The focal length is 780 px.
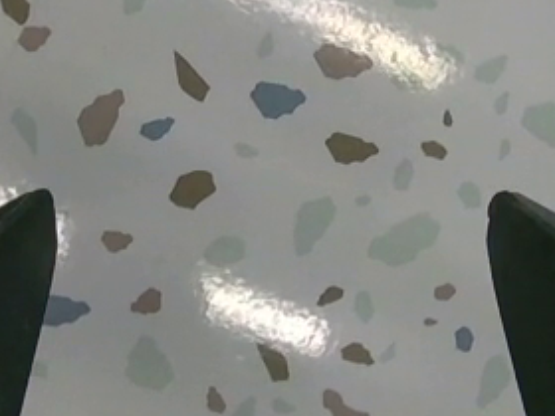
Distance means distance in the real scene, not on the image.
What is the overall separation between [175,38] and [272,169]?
2.22 inches

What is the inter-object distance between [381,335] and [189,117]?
0.354ft

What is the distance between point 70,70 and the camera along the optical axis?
9.96 inches

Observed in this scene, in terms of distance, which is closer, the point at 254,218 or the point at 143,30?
the point at 143,30

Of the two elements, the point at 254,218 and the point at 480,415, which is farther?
the point at 480,415

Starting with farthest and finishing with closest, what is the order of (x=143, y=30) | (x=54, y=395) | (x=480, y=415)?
(x=480, y=415) > (x=54, y=395) > (x=143, y=30)

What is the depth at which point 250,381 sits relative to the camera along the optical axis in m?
0.288

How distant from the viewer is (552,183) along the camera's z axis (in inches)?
11.67

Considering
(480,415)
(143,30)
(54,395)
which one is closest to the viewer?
(143,30)

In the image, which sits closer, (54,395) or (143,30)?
(143,30)

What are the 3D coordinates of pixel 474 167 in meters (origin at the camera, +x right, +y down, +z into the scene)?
(0.073, -0.015, 0.289)

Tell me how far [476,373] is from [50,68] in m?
0.193

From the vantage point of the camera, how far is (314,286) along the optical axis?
0.938 feet

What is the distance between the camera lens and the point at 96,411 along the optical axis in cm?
27.9

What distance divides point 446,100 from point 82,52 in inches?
5.10

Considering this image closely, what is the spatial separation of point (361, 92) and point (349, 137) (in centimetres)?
1.7

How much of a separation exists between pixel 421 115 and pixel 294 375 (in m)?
0.105

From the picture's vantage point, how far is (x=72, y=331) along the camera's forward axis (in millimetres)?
272

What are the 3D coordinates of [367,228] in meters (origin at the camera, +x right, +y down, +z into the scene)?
(0.033, 0.007, 0.285)

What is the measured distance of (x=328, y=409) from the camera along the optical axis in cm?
29.7

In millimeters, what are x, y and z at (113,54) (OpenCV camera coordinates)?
(-54, -51, 255)

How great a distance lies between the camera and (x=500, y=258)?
0.470ft

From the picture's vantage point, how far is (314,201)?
10.99 inches
